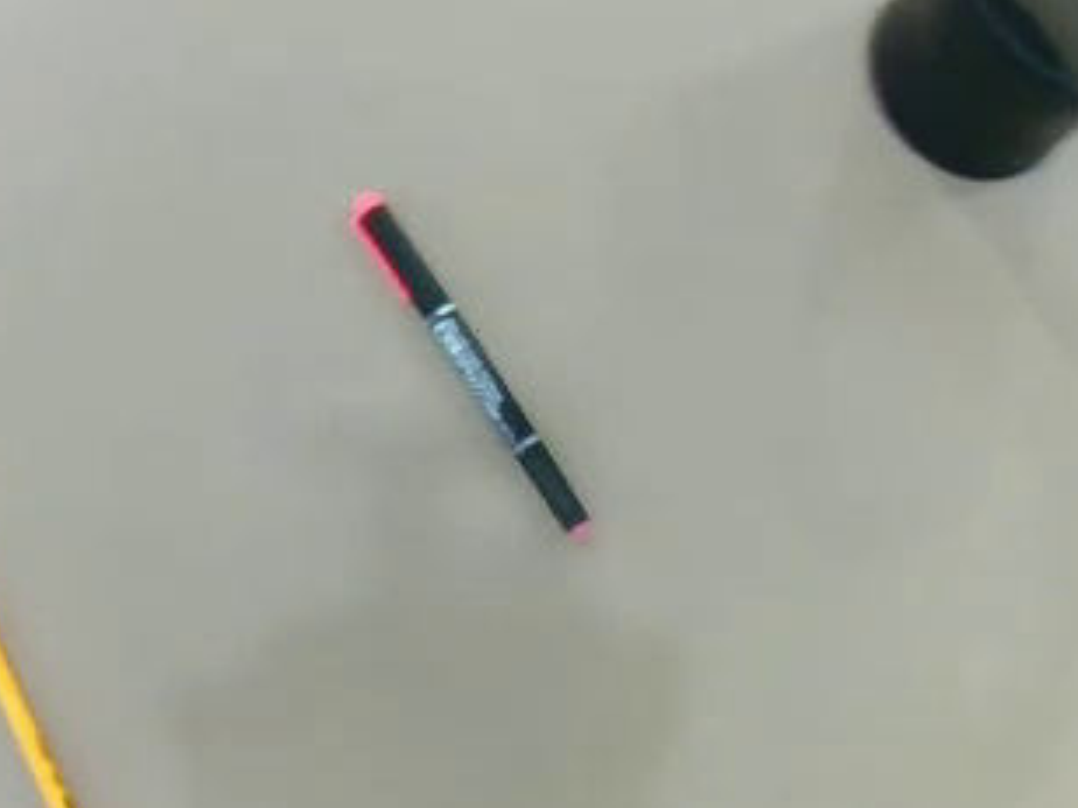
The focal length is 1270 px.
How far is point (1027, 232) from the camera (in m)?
0.429
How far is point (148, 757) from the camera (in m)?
0.425
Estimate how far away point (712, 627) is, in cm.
42.7
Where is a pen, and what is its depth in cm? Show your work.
Location: (379, 232)
Opposite edges: (358, 197), (583, 535)
Apparent span = √((583 - 358)² + (535 - 197)²) = 406 px
True span ≈ 13.8 cm
Distance from the camera = focal length · true span / apparent span = 1270 · 13.8 / 406 = 43.2 cm
